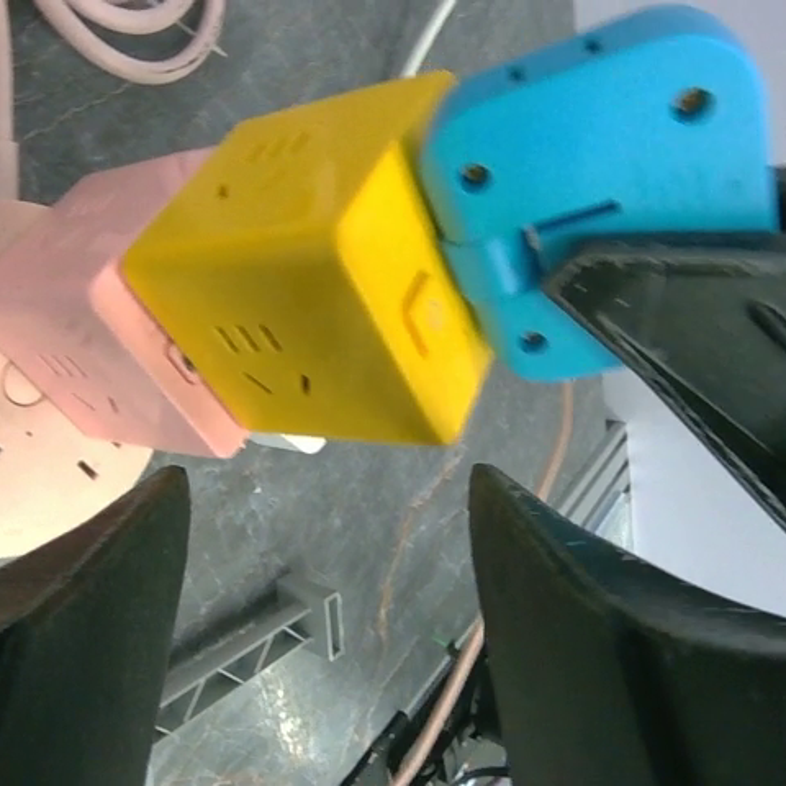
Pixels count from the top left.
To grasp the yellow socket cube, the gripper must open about 64 millimetres.
